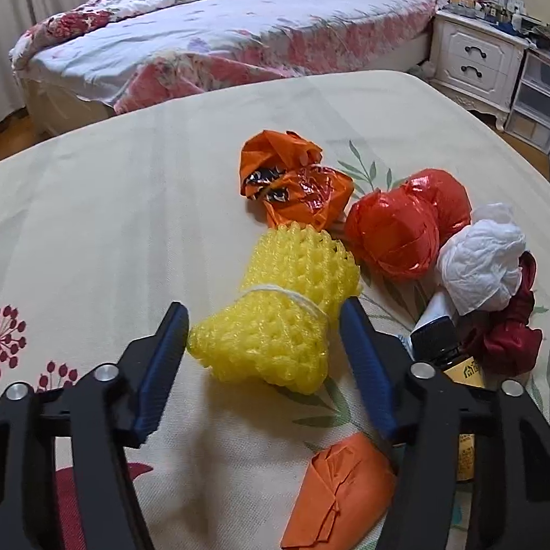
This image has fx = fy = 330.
Input: is the floral bed cover located at (30,272) left or right of the red-orange plastic bag located at (280,171) in this picture?
Output: Left
Input: Is the red-orange plastic bag located at (280,171) more than 8 centimeters in width?
Output: No
Input: in the photo, does the red-orange plastic bag located at (280,171) have to go down or up to get to the floral bed cover located at (30,272)?
Output: Down
